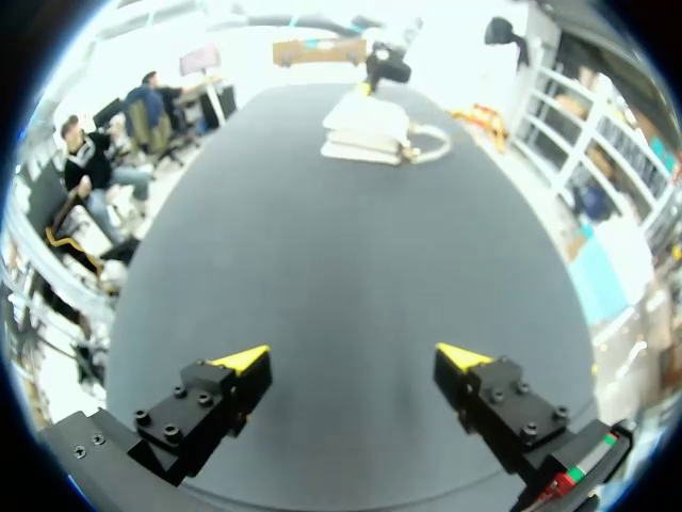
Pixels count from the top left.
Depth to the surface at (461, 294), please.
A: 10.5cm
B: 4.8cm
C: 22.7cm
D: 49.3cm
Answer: C
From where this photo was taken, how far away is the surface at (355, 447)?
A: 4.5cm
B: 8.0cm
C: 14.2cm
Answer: C
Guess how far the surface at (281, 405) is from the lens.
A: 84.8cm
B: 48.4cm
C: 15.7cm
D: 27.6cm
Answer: C
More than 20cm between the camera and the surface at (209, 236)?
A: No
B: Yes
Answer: B
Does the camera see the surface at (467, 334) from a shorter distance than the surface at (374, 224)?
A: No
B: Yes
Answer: B
